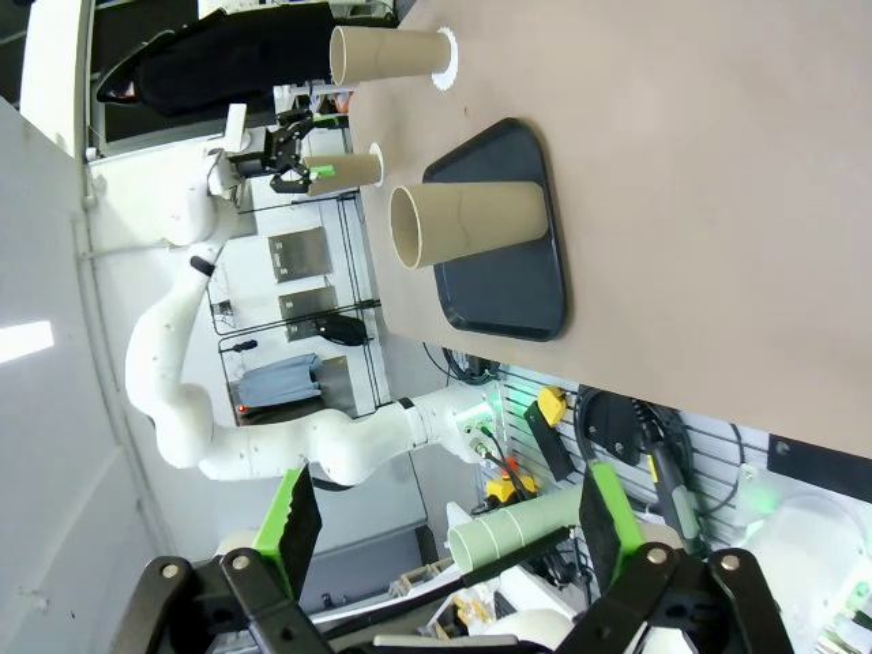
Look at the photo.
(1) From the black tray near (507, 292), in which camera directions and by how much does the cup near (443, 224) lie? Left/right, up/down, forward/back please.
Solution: 0.086 m to the left / 0.047 m up / 0.187 m back.
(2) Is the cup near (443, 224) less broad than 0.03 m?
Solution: No.
